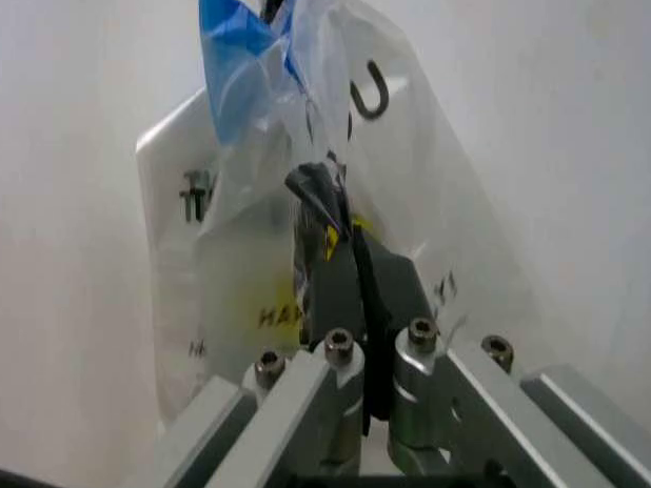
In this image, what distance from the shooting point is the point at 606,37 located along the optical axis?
343 mm

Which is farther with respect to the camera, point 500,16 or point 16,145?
point 16,145

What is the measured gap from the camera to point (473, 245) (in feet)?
1.290

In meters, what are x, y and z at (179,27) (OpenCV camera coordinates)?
(-0.178, -0.198, 0.413)

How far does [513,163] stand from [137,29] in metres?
0.464

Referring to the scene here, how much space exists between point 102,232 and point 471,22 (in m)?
0.510

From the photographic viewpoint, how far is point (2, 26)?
0.455 metres

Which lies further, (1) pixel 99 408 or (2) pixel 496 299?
(1) pixel 99 408

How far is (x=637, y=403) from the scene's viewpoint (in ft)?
1.276

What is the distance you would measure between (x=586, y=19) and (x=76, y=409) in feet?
2.550

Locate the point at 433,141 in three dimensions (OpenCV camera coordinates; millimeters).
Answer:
(120, -86, 383)

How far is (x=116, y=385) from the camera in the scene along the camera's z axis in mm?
510

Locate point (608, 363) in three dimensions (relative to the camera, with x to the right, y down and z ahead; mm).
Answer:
(321, 102, 388)

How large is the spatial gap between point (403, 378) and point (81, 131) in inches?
20.86

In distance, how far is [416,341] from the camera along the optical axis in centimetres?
9.0

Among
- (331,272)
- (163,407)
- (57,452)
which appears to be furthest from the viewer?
(57,452)

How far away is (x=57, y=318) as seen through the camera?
0.512 metres

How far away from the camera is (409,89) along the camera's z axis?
14.77 inches

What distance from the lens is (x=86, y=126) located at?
455 mm

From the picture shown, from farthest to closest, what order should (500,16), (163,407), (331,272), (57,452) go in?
(57,452), (163,407), (500,16), (331,272)

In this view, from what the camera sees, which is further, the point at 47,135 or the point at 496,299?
the point at 47,135

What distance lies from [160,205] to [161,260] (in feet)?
0.178

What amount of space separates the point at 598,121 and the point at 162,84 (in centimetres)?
49.7
